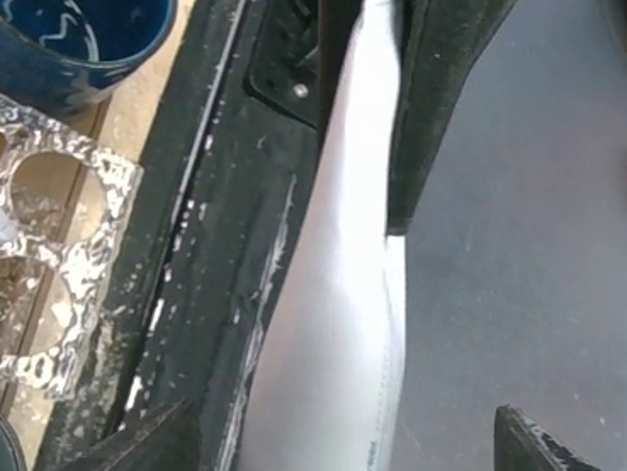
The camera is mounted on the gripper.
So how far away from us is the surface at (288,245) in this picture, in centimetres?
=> About 47.4 centimetres
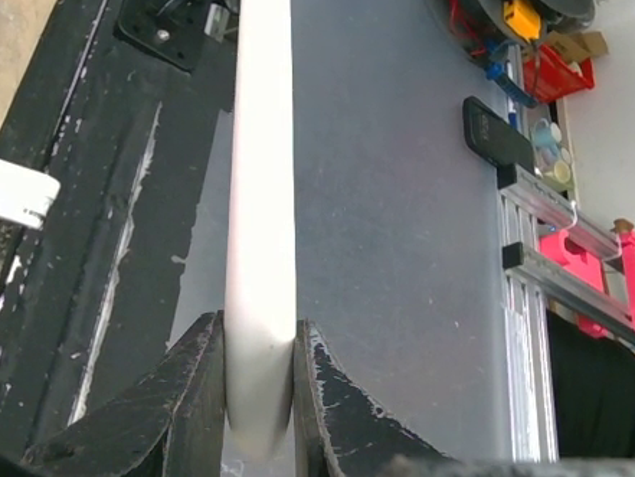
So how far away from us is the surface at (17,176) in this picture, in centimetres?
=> About 23.7 centimetres
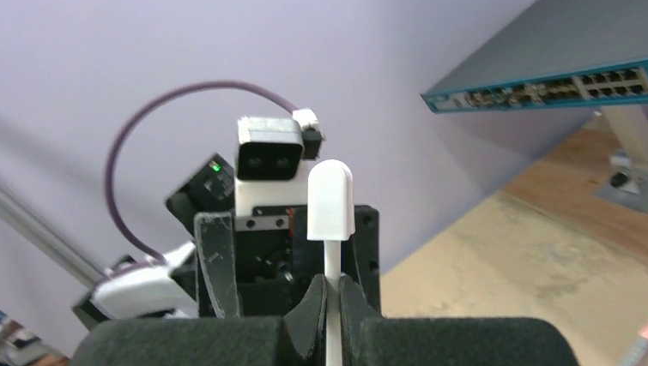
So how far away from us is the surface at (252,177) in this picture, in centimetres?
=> About 26.3 centimetres
